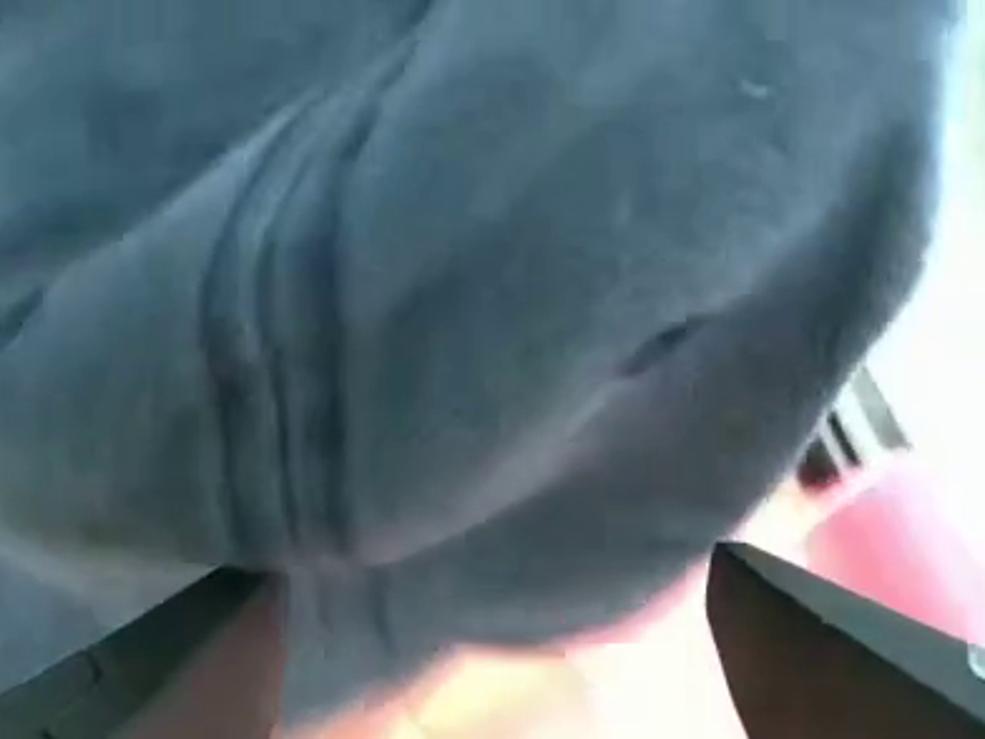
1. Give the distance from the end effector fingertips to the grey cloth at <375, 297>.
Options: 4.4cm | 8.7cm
4.4cm
